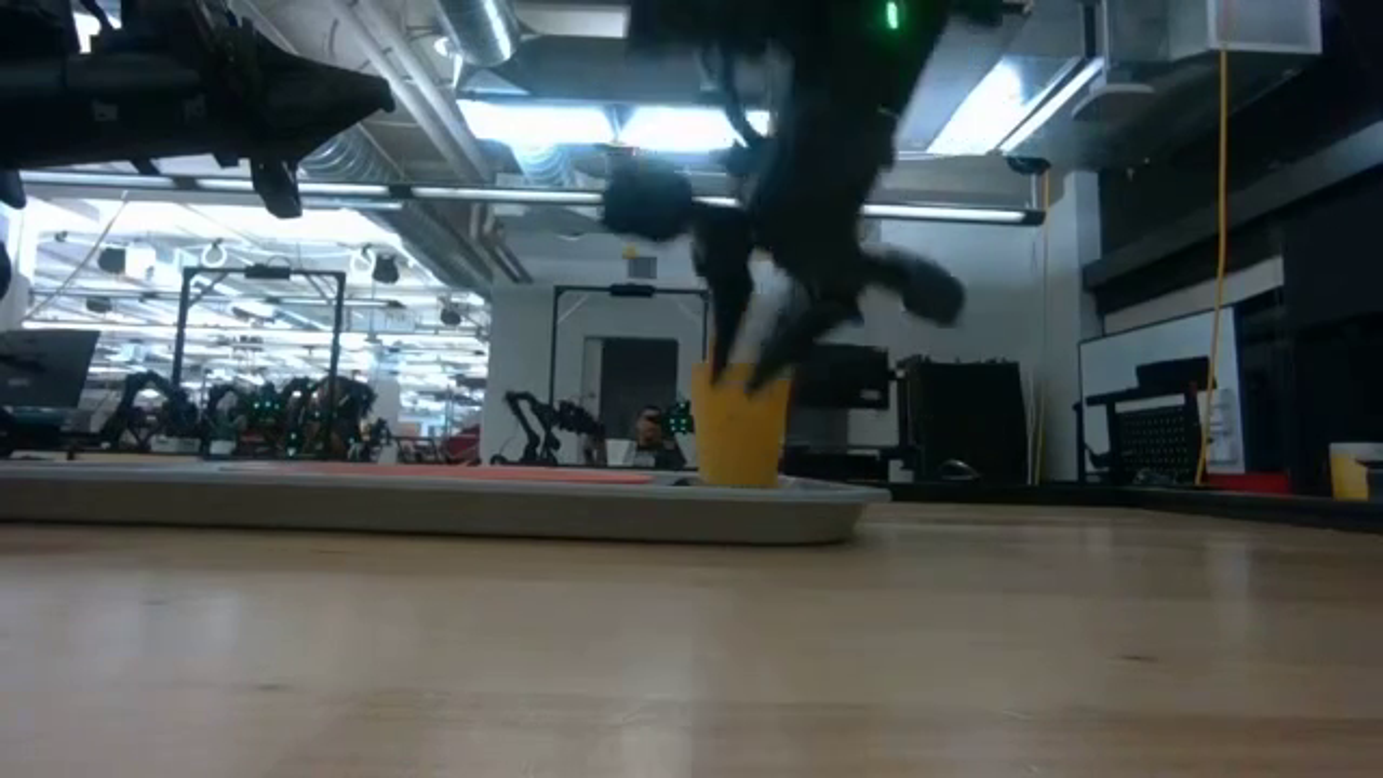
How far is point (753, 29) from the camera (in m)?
0.289
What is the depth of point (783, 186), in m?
0.319
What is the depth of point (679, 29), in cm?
29.8
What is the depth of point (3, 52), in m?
0.384
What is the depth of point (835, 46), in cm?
29.3
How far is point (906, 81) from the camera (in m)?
0.300
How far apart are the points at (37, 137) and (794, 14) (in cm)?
39.4
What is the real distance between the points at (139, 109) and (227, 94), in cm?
4.3
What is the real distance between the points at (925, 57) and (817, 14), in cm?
4.9
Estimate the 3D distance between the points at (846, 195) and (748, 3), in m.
0.089
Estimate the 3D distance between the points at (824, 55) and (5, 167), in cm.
43.4
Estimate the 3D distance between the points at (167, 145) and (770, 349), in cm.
35.7
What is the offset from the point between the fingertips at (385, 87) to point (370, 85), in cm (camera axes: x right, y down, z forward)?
-0.5, 0.3, -1.0
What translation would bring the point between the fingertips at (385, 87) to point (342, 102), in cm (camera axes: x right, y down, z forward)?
-1.7, 1.7, -2.0
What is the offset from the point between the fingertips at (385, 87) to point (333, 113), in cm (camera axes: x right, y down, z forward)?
-2.7, 2.0, -1.0
